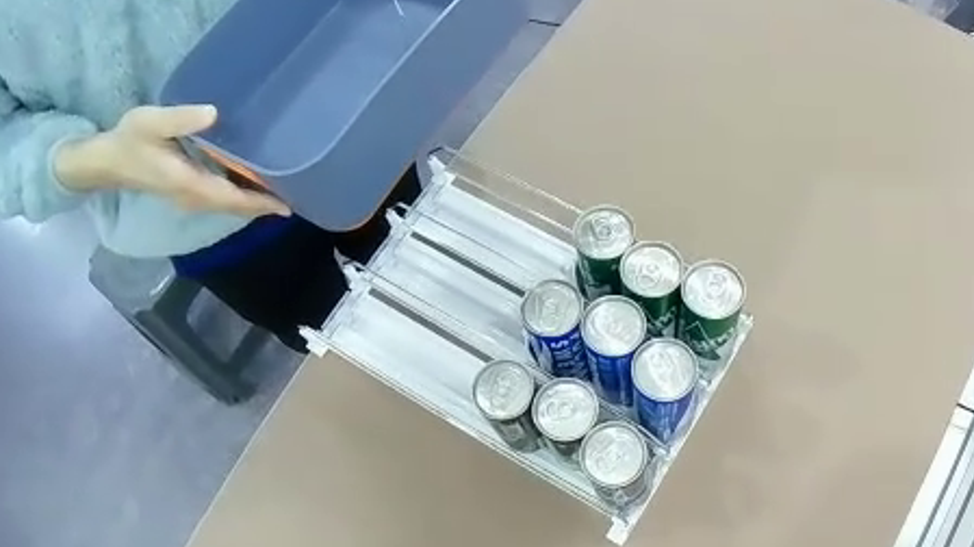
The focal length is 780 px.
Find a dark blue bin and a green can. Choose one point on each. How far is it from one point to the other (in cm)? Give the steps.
Dark blue bin: at (354, 44), depth ≈ 60.8 cm
Green can: at (649, 270), depth ≈ 62.1 cm
Difference in the image plane ≈ 32.3 cm
Depth difference = 62.1 - 60.8 = 1.3 cm
Straight-line distance = √(difference in the image plane² + depth difference²) = √(32.3² + 1.3²) = 32.3 cm
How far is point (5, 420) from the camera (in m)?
1.769
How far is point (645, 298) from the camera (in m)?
0.619
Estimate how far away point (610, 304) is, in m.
0.613
